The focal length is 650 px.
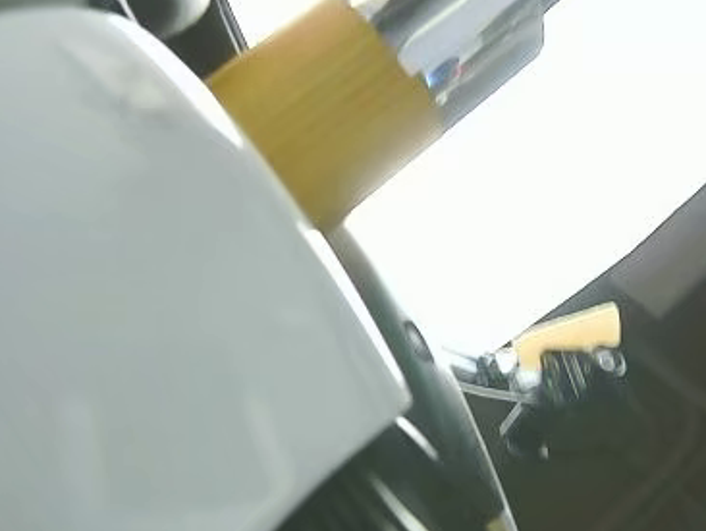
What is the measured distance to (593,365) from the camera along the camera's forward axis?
14.64 inches

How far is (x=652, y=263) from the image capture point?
2003 mm

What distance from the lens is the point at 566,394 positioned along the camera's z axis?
14.95 inches

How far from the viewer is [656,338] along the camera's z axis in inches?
79.28

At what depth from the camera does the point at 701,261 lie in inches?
77.73

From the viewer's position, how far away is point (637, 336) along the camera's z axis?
203.3cm

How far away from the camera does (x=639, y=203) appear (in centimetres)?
68.3
